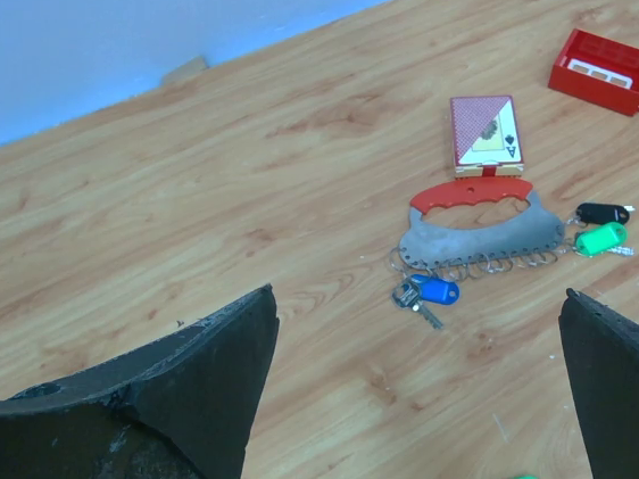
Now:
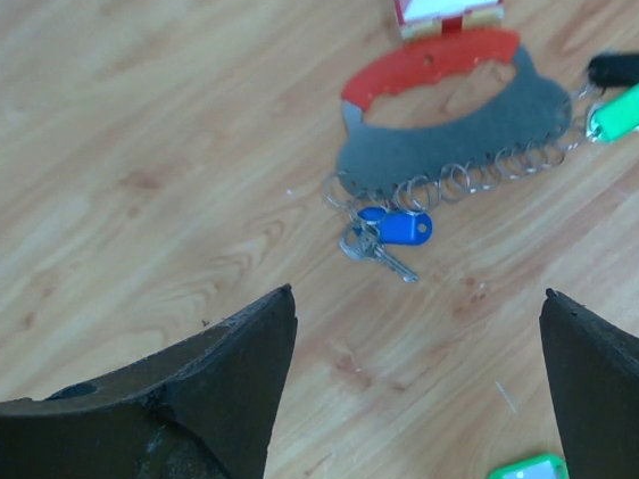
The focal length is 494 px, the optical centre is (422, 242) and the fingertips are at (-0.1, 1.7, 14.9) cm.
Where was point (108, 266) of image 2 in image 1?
[222, 286]
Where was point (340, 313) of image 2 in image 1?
[381, 344]
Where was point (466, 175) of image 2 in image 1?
[488, 262]
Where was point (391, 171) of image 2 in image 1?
[436, 252]
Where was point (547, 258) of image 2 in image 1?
[540, 328]
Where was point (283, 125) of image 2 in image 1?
[367, 216]
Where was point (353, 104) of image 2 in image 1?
[416, 209]
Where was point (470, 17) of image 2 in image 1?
[501, 168]
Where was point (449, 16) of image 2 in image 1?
[488, 165]
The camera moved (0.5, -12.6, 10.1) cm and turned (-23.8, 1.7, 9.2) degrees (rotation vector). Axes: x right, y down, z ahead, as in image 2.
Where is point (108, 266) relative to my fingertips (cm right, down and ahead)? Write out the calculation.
In image 1: (222, 286)
Lens distortion: small
Corrected for the turn = (222, 286) rotated by (23.8, -1.7, -9.2) degrees = (190, 110)
Shift in y = 110 - 266 = -156 px
Pixels from centre = 110 - 242 = -132 px
Depth = (focal length × move down - pixels from centre × move ahead) / shift = (494 × (-12.6) - (-132) × 10.1) / (-156) = (-6224.4 - (-1333.2)) / (-156) = -4891.2 / (-156) = 31.4 cm
Right of the camera ≈ -20.3 cm
Down from the camera ≈ 1.6 cm
Offset = (right, down, depth) - fingertips = (-20.3, 1.6, 31.4) - (-0.1, 1.7, 14.9) = (-20.2, -0.1, 16.5) cm
Is that point where the fingertips would close? no
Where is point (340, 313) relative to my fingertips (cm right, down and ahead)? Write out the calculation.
In image 1: (381, 344)
Lens distortion: small
Corrected for the turn = (381, 344) rotated by (23.8, -1.7, -9.2) degrees = (366, 143)
Shift in y = 143 - 313 = -170 px
Pixels from centre = 143 - 242 = -99 px
Depth = (focal length × move down - pixels from centre × move ahead) / shift = (494 × (-12.6) - (-99) × 10.1) / (-170) = (-6224.4 - (-999.9)) / (-170) = -5224.5 / (-170) = 30.7 cm
Right of the camera = (x - centre x) × depth / focal length = (340 - 422) × 30.7 / 494 = -5.1 cm
Down from the camera = (y - centre y) × depth / focal length = (313 - 242) × 30.7 / 494 = 4.4 cm
Offset = (right, down, depth) - fingertips = (-5.1, 4.4, 30.7) - (-0.1, 1.7, 14.9) = (-5.0, 2.7, 15.8) cm
Is that point where the fingertips would close? no
